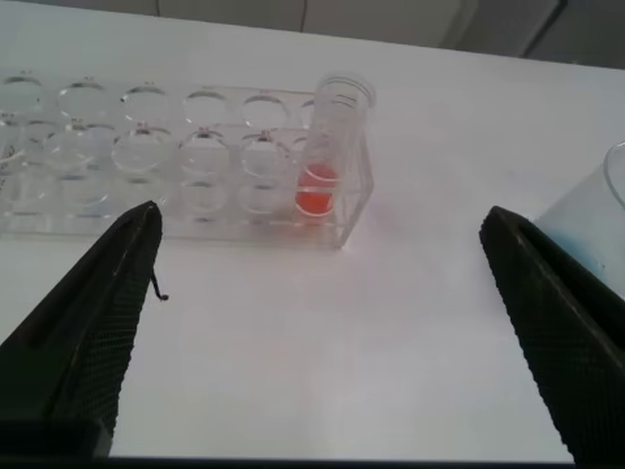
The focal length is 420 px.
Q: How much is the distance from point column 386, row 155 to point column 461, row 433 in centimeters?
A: Roughly 21 cm.
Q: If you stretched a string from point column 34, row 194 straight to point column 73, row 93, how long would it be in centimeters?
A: Roughly 7 cm.
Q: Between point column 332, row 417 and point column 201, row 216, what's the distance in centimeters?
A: Roughly 15 cm.
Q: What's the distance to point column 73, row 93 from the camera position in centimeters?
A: Roughly 24 cm.
